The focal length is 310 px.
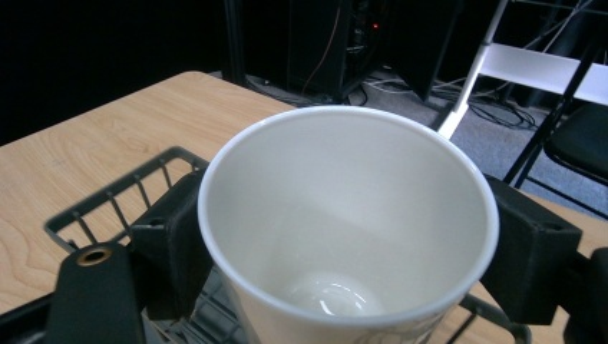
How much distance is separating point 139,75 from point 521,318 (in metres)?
1.289

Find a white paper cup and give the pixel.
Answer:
[347, 222]

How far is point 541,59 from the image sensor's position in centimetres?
134.9

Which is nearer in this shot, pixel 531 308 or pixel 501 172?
pixel 531 308

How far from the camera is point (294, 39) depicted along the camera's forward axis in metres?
1.394

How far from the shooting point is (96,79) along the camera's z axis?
3.259 feet

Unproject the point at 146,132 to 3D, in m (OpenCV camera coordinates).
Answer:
(-0.207, -0.052, 0.411)

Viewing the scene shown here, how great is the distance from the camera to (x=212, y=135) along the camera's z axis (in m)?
0.415

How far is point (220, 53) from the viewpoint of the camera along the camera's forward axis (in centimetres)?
141.9

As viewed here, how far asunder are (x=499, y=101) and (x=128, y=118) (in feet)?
6.453

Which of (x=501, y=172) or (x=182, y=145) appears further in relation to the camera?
(x=501, y=172)

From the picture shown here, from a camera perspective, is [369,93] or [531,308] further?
[369,93]

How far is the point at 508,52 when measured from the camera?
1.405m

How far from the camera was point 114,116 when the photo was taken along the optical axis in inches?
17.19

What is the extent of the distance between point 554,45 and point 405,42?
682 mm

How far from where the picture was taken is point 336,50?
136.5 cm

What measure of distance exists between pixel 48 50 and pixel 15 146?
671 mm

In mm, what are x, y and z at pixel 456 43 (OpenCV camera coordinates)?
(850, -710, 1718)
